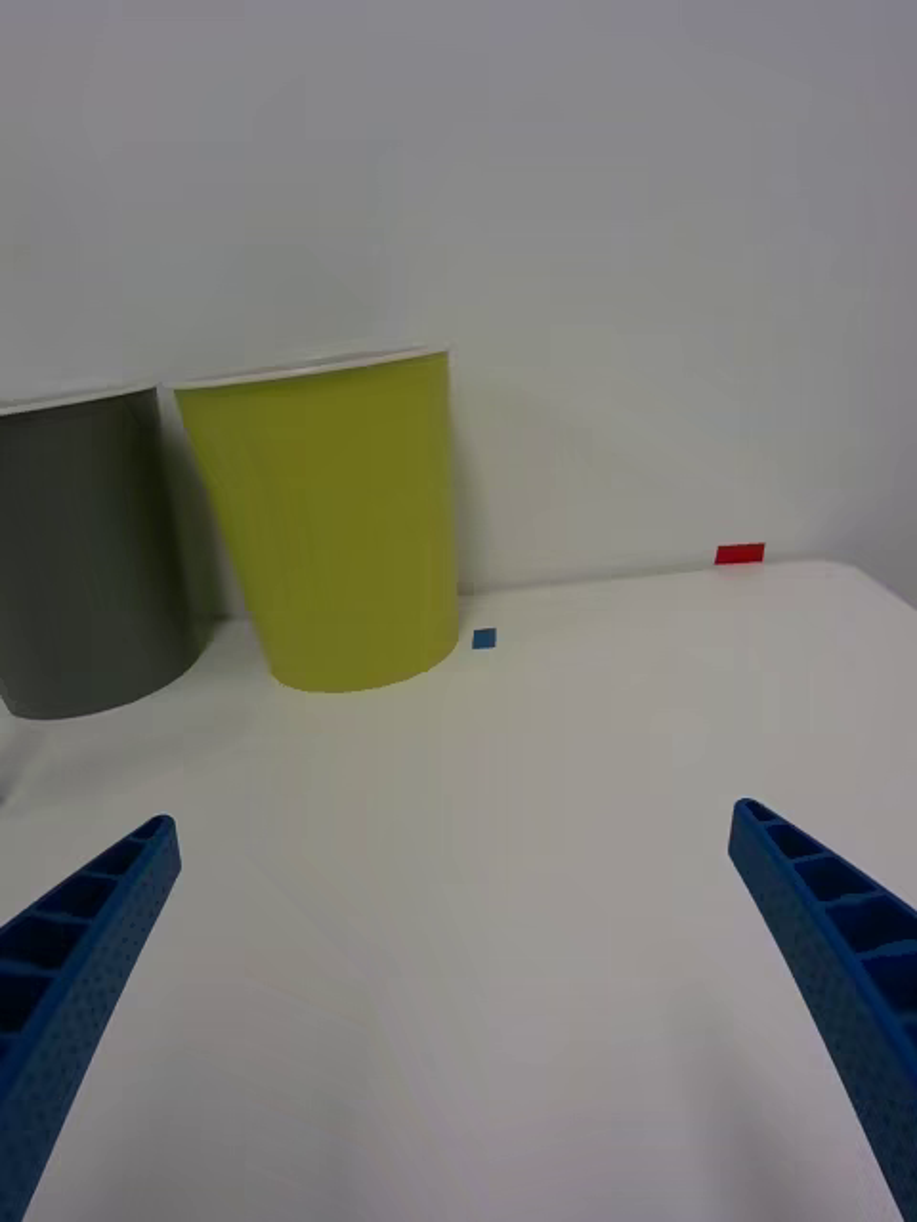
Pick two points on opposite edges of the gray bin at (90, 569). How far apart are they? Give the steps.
Real size ≈ 23.0 cm
Edges: (60, 399), (104, 707)
Apparent size = sqrt((104 - 60)^2 + (707 - 399)^2) = 311 px
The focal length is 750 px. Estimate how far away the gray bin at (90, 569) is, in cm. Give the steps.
Distance = focal length * real size / apparent size = 750 * 23.0 / 311 = 55.5 cm
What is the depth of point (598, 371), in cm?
62.8
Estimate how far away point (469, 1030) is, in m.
0.28
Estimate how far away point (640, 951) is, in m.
0.31
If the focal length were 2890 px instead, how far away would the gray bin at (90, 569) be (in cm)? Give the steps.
Distance = focal length * real size / apparent size = 2890 * 23.0 / 311 = 213.7 cm
